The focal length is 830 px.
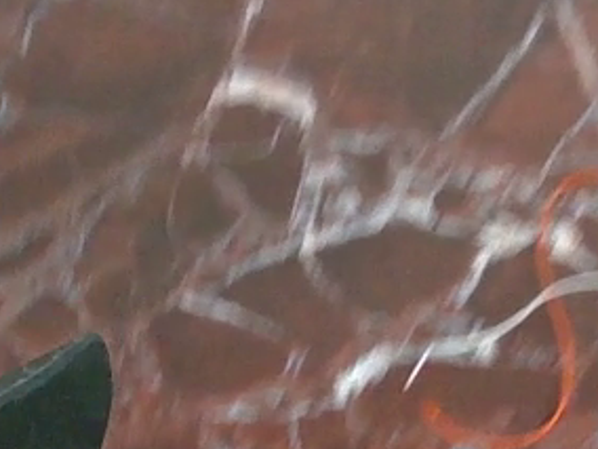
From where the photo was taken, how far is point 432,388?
39.7 centimetres

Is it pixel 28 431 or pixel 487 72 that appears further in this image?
pixel 487 72

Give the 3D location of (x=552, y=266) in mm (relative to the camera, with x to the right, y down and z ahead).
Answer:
(134, 22, 427)

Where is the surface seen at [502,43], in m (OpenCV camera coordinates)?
(0.126, -0.112, 0.505)

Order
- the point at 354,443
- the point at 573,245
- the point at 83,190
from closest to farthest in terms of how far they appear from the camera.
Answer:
the point at 354,443, the point at 573,245, the point at 83,190

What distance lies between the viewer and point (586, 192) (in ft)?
1.47

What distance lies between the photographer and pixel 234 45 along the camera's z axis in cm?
51.2

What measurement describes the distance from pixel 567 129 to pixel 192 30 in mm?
236

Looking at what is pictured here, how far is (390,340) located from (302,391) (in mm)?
51

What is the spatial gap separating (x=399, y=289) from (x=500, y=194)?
8.2 centimetres

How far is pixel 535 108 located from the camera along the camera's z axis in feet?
1.57

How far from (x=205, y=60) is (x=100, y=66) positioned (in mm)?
63

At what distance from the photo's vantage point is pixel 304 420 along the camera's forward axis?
392mm

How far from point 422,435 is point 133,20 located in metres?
0.31

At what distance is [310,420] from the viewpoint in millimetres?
392

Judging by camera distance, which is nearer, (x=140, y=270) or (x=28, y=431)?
(x=28, y=431)

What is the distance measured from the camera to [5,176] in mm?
472

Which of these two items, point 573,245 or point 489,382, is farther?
point 573,245

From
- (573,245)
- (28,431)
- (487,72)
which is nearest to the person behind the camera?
(28,431)

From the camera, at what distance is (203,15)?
52.5 centimetres

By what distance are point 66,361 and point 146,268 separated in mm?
308

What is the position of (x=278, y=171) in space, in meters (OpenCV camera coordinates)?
(-0.010, -0.029, 0.464)

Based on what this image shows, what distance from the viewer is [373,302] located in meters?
0.42
